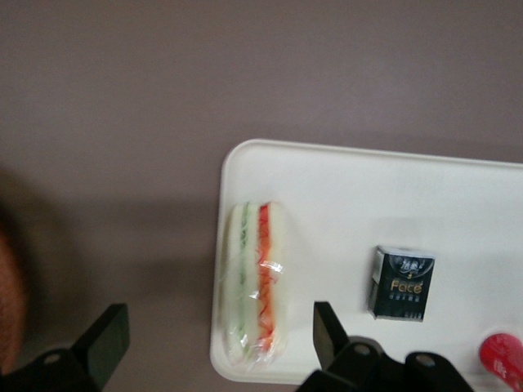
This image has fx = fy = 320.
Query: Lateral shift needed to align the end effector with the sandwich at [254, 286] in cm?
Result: 0.5cm to the right
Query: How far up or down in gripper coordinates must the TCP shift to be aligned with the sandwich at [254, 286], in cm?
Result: 4.0cm down
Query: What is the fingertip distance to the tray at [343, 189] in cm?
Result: around 20.4cm
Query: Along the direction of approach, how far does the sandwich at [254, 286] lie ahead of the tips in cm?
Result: around 10.5cm
